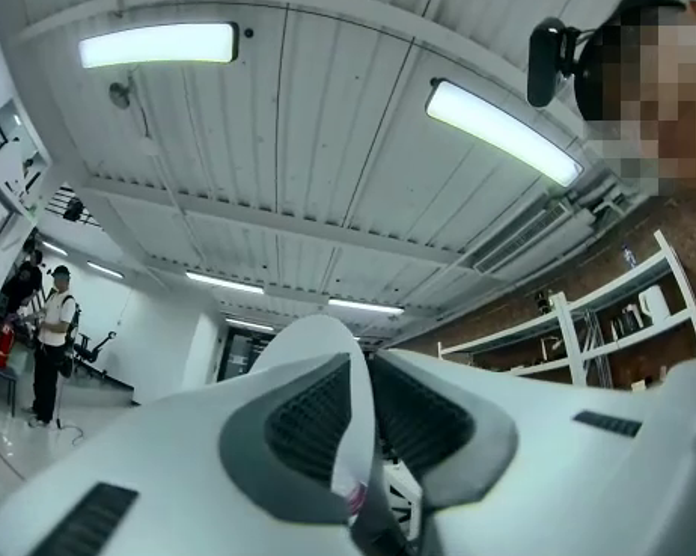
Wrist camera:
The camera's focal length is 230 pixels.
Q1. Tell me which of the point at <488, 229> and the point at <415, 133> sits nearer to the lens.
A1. the point at <415, 133>

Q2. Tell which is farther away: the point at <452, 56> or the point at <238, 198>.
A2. the point at <238, 198>

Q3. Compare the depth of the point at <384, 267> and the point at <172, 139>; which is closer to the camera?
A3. the point at <172, 139>

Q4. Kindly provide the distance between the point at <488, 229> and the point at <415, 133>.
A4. 1.53 m

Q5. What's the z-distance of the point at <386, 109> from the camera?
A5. 1.26 m

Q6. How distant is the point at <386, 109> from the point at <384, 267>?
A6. 2.24 m

